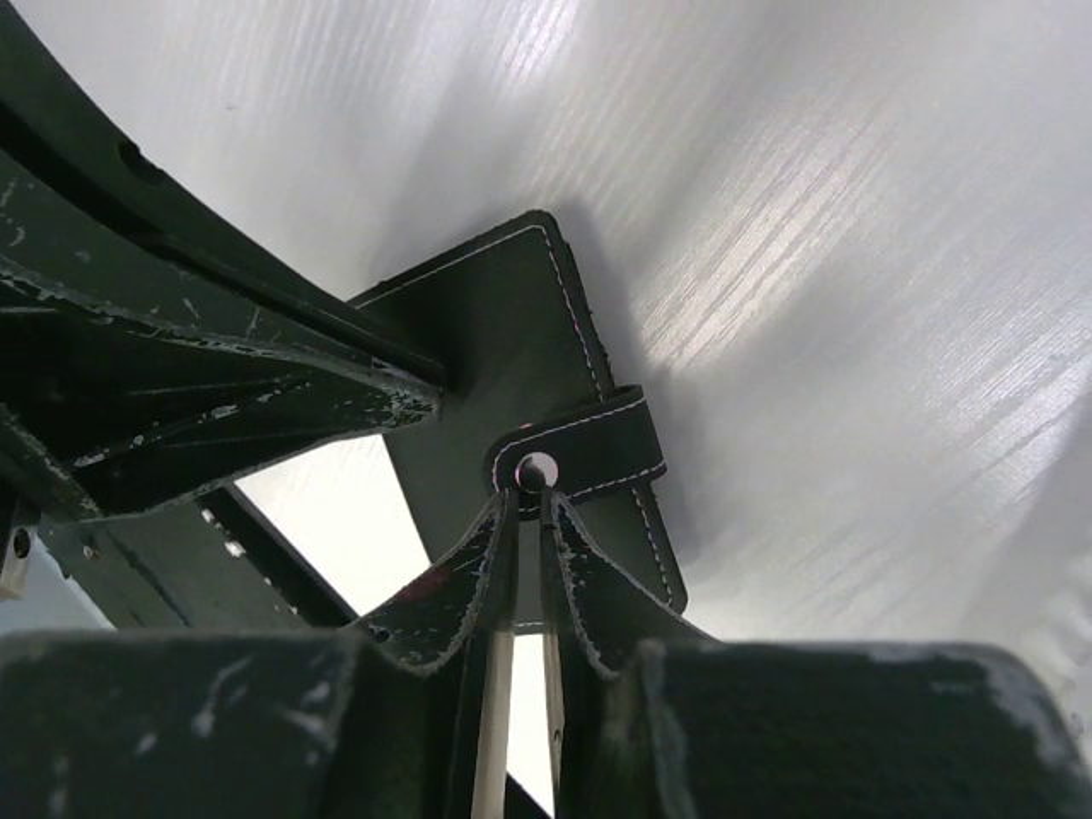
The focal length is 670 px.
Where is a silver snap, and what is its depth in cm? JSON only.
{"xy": [536, 470], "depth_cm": 15.2}
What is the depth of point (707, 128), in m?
0.144
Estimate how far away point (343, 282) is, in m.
0.206
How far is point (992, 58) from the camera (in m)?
0.119
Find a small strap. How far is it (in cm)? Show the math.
Position in the image: (604, 447)
Edges: (559, 418), (585, 501)
Size in pixels = sqrt((585 - 559)**2 + (501 - 418)**2) = 87 px
Real size ~ 2.0 cm
Depth = focal length * real size / size in pixels = 670 * 2.0 / 87 = 15.4 cm
